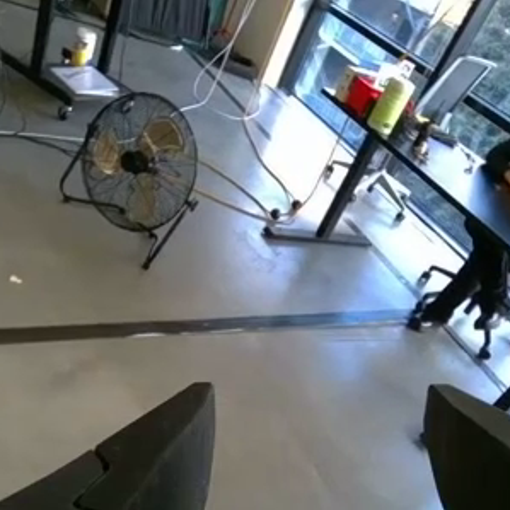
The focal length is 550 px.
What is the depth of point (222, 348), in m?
2.074
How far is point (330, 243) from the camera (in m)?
3.148
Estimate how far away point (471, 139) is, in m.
3.731
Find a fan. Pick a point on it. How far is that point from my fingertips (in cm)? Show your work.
Where the fingertips would meet: at (319, 407), depth ≈ 11.0 cm
Fan: at (135, 157), depth ≈ 220.8 cm
Forward = object depth − fingertip depth = 220.8 − 11.0 = 209.8 cm
Right of the fingertips ≈ -54.0 cm
Down from the fingertips ≈ -63.2 cm
Distance = √(forward² + right² + down²) = √(209.8² + (-54.0)² + (-63.2)²) = 225.7 cm
